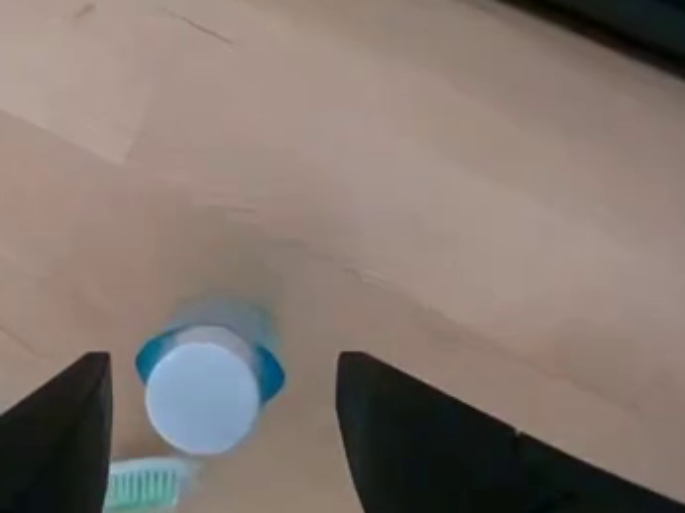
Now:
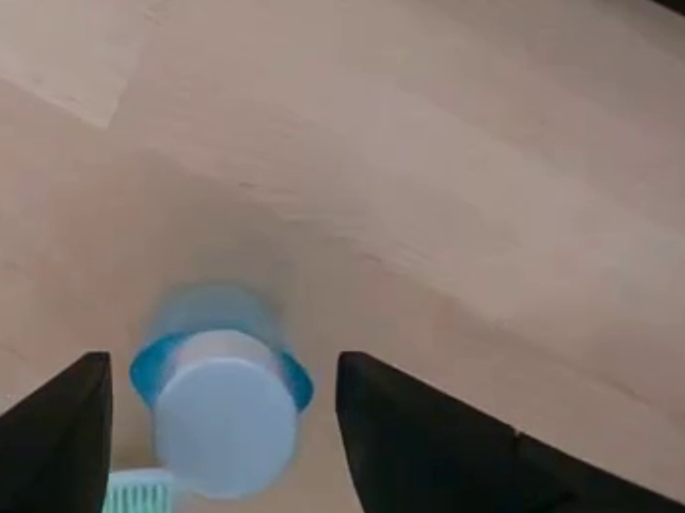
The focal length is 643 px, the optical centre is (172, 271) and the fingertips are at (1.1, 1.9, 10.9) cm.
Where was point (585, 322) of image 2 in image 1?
[548, 326]
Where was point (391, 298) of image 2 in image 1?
[373, 305]
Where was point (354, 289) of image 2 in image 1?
[339, 297]
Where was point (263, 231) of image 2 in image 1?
[257, 250]
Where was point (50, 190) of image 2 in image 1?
[72, 218]
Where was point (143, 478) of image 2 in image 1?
[152, 465]
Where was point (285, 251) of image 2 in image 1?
[277, 267]
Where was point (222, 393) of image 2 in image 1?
[204, 381]
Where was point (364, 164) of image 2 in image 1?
[345, 191]
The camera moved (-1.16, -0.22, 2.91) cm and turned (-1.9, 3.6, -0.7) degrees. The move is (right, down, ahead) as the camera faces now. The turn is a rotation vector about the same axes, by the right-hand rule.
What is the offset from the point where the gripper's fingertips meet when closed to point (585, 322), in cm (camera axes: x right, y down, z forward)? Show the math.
Match in image 1: (548, 326)
Lens distortion: small
Corrected for the turn = (548, 326) rotated by (1.9, -3.6, 0.7) degrees = (494, 307)
Disparity in x = 494 - 585 = -91 px
Pixels from centre = 494 - 172 = 322 px
Depth = (focal length * move right - pixels from centre * move ahead) / disparity = (643 * (-1.16) - 322 * 2.91) / (-91) = (-745.88 - 937.02) / (-91) = -1682.9 / (-91) = 18.5 cm
Right of the camera = (x - centre x) * depth / focal length = (585 - 172) * 18.5 / 643 = 11.9 cm
Down from the camera = (y - centre y) * depth / focal length = (322 - 271) * 18.5 / 643 = 1.5 cm
Offset = (right, down, depth) - fingertips = (11.9, 1.5, 18.5) - (1.1, 1.9, 10.9) = (10.8, -0.4, 7.6) cm
Would the fingertips close on that exact spot? no
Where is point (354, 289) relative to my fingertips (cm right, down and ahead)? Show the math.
Match in image 1: (339, 297)
Lens distortion: small
Corrected for the turn = (339, 297) rotated by (1.9, -3.6, 0.7) degrees = (296, 277)
Disparity in x = 296 - 354 = -58 px
Pixels from centre = 296 - 172 = 124 px
Depth = (focal length * move right - pixels from centre * move ahead) / disparity = (643 * (-1.16) - 124 * 2.91) / (-58) = (-745.88 - 360.84) / (-58) = -1106.72 / (-58) = 19.1 cm
Right of the camera = (x - centre x) * depth / focal length = (354 - 172) * 19.1 / 643 = 5.4 cm
Down from the camera = (y - centre y) * depth / focal length = (289 - 271) * 19.1 / 643 = 0.5 cm
Offset = (right, down, depth) - fingertips = (5.4, 0.5, 19.1) - (1.1, 1.9, 10.9) = (4.3, -1.4, 8.2) cm
Would the fingertips close on that exact spot? no
